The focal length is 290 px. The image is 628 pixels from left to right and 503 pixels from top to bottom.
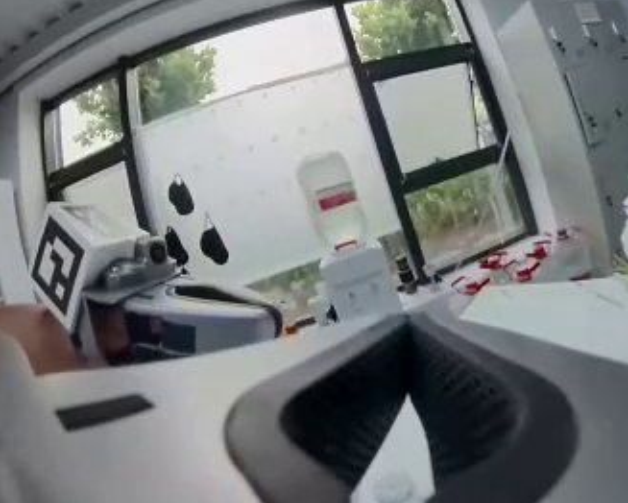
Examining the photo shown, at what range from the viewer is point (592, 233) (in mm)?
1163

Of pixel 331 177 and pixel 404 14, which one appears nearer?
pixel 331 177

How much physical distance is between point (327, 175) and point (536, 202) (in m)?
1.51

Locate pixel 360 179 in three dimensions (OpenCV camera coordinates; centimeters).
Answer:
(29.7, -47.6, 189.4)

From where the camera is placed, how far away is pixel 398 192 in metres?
1.82

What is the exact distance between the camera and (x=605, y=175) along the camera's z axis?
0.99 m

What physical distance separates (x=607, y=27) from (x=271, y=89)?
233.6cm

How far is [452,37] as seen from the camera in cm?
159.6

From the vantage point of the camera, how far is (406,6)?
5.230ft

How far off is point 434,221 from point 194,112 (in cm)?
189.7

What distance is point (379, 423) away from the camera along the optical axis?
100 millimetres

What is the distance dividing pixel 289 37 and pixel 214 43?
578 mm

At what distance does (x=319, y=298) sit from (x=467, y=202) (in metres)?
1.24

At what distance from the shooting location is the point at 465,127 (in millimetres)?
1751

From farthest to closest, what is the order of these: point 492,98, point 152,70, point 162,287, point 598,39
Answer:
point 152,70 → point 492,98 → point 598,39 → point 162,287

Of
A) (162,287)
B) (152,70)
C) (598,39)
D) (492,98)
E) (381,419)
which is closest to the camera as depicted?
(381,419)

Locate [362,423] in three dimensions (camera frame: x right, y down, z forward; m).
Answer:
(0.013, 0.058, 0.096)

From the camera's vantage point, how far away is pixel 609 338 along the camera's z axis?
0.32 meters

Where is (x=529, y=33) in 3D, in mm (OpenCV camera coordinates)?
(1138, -1179, 982)

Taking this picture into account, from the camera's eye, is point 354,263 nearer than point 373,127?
Yes

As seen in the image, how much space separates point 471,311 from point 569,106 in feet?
4.26

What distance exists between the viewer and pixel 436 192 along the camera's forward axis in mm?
1870

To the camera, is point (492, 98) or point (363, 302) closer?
point (363, 302)
